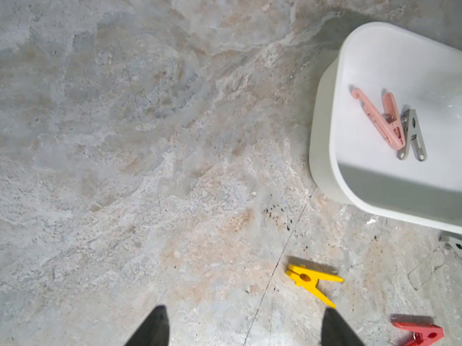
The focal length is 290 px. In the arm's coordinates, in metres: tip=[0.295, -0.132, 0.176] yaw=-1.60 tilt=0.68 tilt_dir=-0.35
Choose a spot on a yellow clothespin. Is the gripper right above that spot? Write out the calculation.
Yellow clothespin: at (305, 277)
Spot straight below the gripper: (198, 248)
Gap right in the picture ≈ 0.102 m
Gap up in the picture ≈ -0.028 m
Picture right, in the arm's axes = (cos(yaw), sin(yaw)) = (cos(-1.60), sin(-1.60)) = (-0.029, -1.000)
Picture up, in the arm's axes = (-sin(yaw), cos(yaw)) = (1.000, -0.029)
Move = gap right × picture right + gap up × picture up = 0.102 × (-0.029, -1.000) + (-0.028) × (1.000, -0.029) = (-0.031, -0.101) m
Target = tip + move = (0.295, -0.132) + (-0.031, -0.101) = (0.264, -0.233) m
Length of the move = √((-0.031)² + (-0.101)²) = 0.106 m
Lined up (within 0.02 m)? 0.106 ≥ 0.02, so no
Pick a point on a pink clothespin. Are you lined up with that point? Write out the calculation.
Pink clothespin: at (387, 124)
Spot straight below the gripper: (198, 248)
Gap right in the picture ≈ 0.201 m
Gap up in the picture ≈ 0.118 m
Picture right, in the arm's axes = (cos(yaw), sin(yaw)) = (cos(-1.60), sin(-1.60)) = (-0.029, -1.000)
Picture up, in the arm's axes = (-sin(yaw), cos(yaw)) = (1.000, -0.029)
Move = gap right × picture right + gap up × picture up = 0.201 × (-0.029, -1.000) + 0.118 × (1.000, -0.029) = (0.112, -0.204) m
Target = tip + move = (0.295, -0.132) + (0.112, -0.204) = (0.407, -0.336) m
Length of the move = √(0.112² + (-0.204)²) = 0.233 m
Lined up (within 0.02 m)? 0.233 ≥ 0.02, so no
